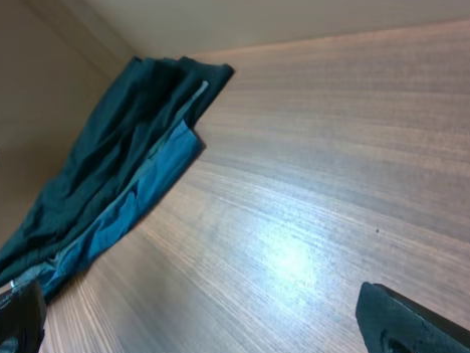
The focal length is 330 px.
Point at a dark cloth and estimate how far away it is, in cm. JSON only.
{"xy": [133, 120], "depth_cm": 58.8}
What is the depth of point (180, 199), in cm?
48.4
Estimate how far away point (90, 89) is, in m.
0.899
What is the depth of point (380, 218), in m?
0.283
